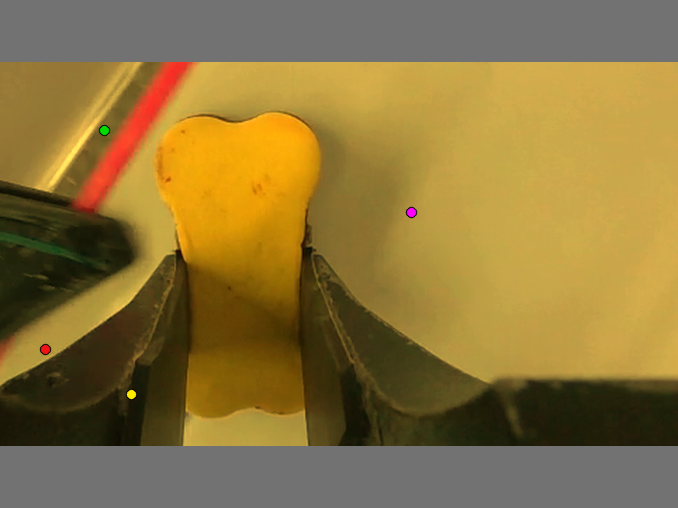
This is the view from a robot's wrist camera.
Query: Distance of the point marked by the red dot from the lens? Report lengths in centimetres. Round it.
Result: around 15 cm
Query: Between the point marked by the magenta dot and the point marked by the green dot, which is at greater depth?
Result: the point marked by the green dot
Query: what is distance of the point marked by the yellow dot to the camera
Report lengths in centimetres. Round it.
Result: around 7 cm
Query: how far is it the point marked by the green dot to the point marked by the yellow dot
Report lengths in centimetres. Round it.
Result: around 42 cm
